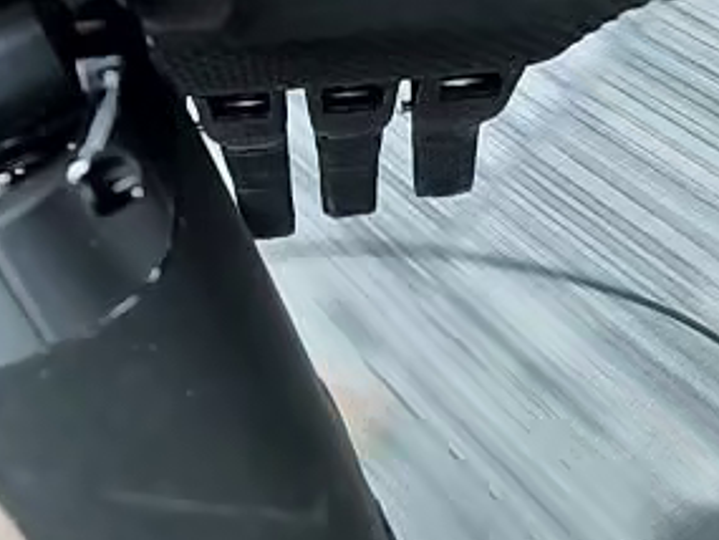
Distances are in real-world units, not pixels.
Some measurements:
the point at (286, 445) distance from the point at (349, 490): 14 mm
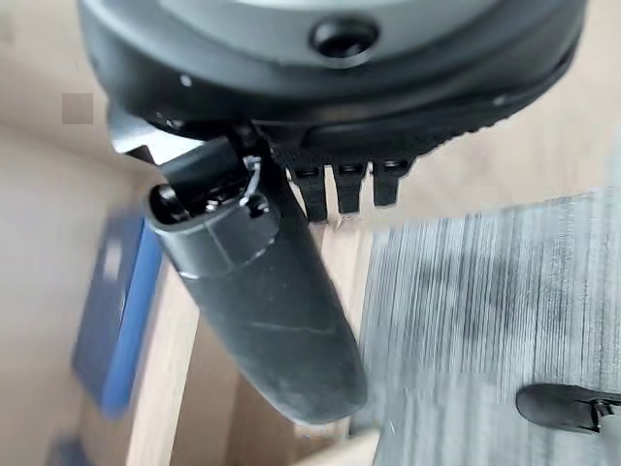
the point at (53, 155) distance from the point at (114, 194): 109 mm
